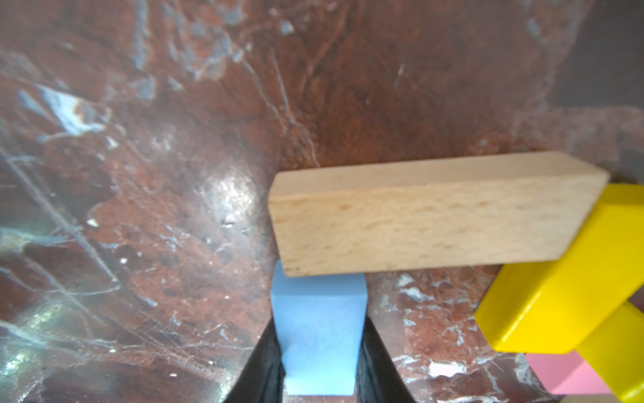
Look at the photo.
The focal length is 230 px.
Q: In this image, which is closer: the point at (521,387) or the point at (123,244)? Tell me briefly.
A: The point at (123,244) sits closer.
Q: the depth at the point at (329,153) in cm? Tell me briefly.
A: The depth is 6.1 cm.
Q: Camera distance of the point at (487,298) in cm? Tell me briefly.
A: 8.7 cm, roughly.
